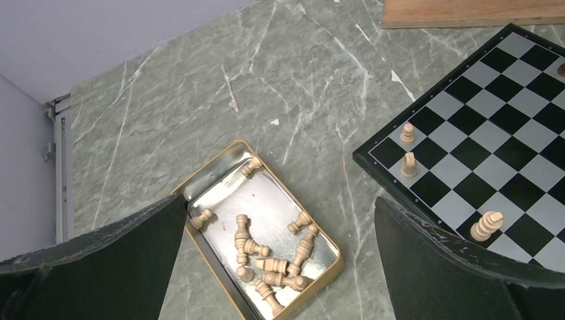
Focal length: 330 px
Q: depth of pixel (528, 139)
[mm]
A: It's about 351 mm away.
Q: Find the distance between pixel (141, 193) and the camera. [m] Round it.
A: That's 0.47 m.
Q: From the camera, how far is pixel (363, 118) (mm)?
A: I'd say 434 mm.
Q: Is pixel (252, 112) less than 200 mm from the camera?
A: No.
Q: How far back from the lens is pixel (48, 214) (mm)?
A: That's 524 mm.
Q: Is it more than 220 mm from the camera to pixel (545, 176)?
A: Yes.
